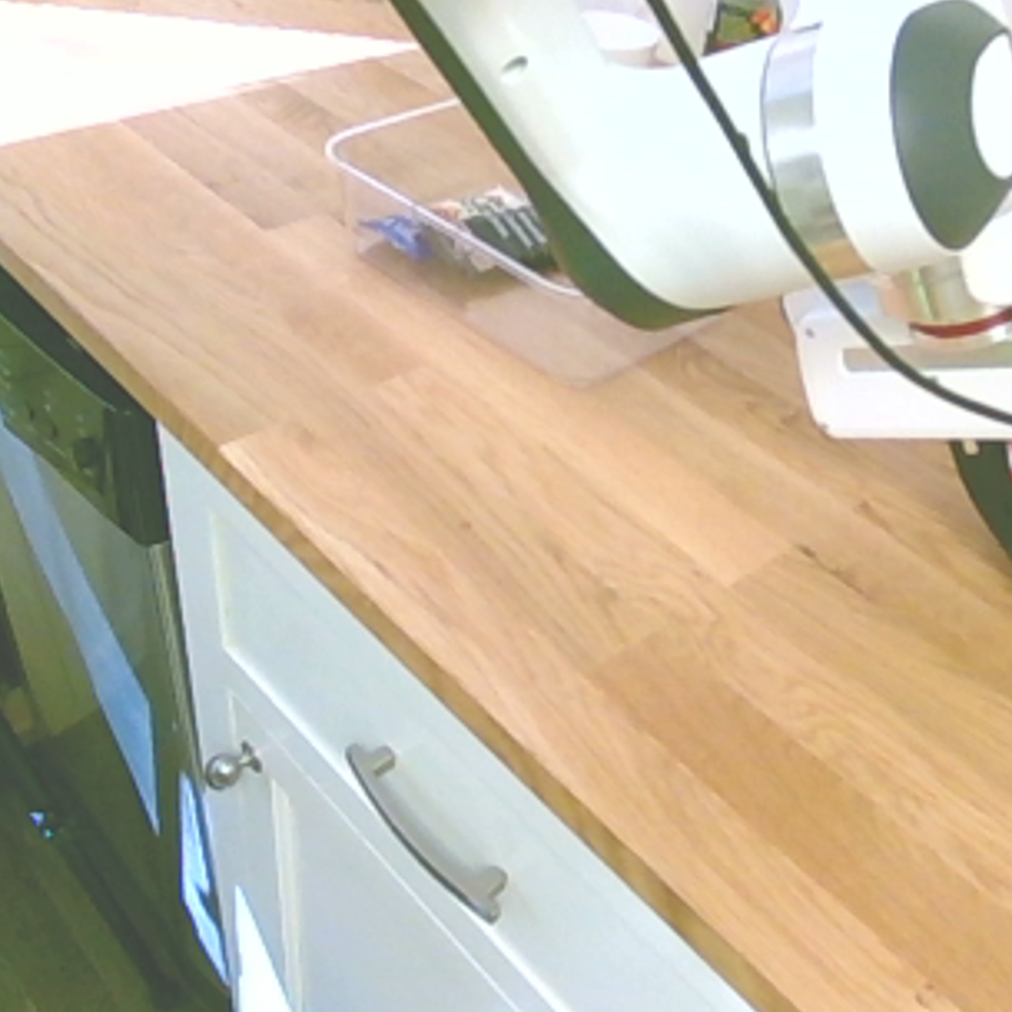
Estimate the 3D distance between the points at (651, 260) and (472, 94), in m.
0.093
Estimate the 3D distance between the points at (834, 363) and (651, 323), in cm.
15.0
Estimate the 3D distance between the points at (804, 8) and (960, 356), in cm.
19.6
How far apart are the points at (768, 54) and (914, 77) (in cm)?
5.7
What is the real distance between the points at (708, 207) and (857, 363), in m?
0.194
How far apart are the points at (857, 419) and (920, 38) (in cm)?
25.2
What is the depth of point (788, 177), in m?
0.445
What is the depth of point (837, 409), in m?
0.652
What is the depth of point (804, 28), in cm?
45.6
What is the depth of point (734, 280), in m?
0.483
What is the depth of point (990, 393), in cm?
59.1
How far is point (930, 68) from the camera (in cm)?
42.5
